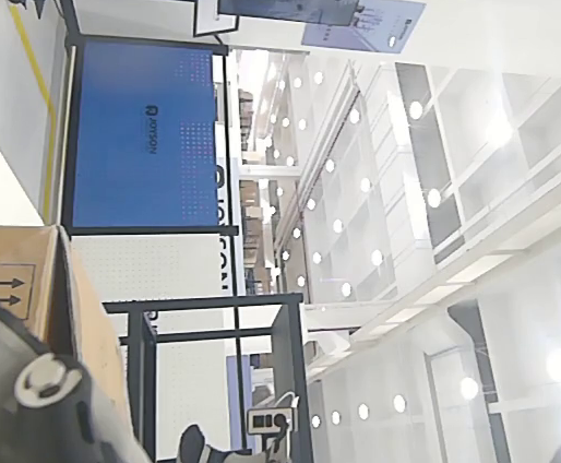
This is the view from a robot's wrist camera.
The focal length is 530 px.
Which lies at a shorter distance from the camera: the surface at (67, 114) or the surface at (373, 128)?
surface at (67, 114)
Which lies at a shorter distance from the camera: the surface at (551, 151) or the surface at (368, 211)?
surface at (551, 151)
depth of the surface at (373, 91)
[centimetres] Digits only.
583
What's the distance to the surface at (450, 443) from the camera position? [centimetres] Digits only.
578
